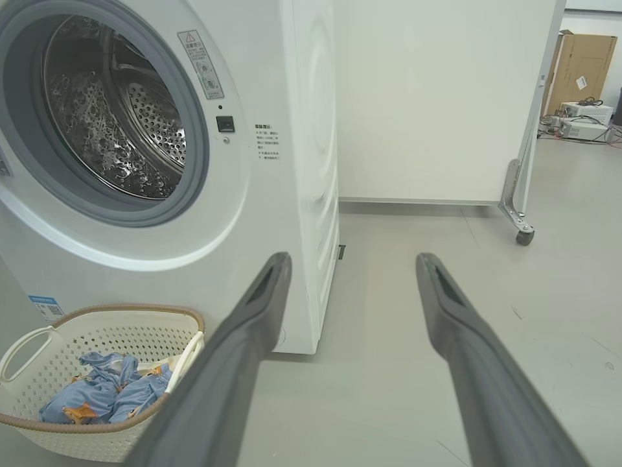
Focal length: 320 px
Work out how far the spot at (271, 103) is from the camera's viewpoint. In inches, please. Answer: 15.3 inches
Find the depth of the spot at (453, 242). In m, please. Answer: 0.975 metres
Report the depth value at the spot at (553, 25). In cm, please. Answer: 76.4 centimetres
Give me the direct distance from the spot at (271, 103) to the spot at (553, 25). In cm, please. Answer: 84.3 centimetres
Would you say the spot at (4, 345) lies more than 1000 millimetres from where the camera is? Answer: No
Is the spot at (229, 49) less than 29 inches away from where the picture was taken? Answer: Yes
